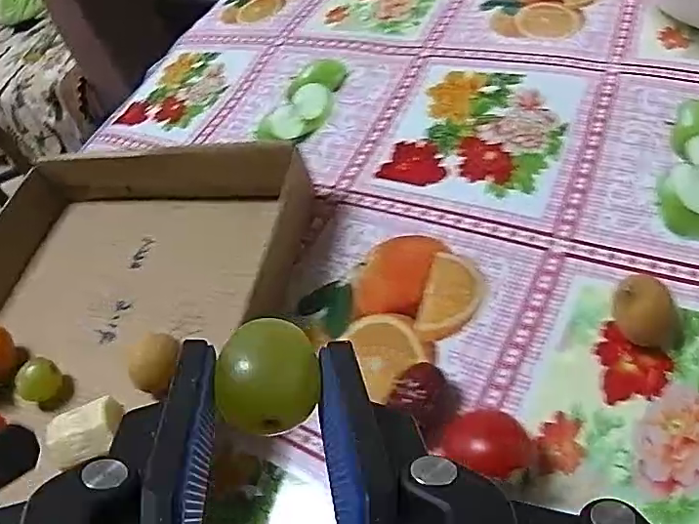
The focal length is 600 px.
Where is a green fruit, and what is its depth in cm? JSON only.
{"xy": [268, 375], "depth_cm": 11.1}
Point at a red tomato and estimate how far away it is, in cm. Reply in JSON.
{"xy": [486, 443], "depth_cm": 17.2}
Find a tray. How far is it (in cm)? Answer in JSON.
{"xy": [149, 168], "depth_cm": 35.7}
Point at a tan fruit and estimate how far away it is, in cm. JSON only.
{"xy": [644, 311], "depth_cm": 18.2}
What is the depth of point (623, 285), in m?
0.193
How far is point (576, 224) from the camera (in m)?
0.242
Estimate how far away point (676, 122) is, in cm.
24.6
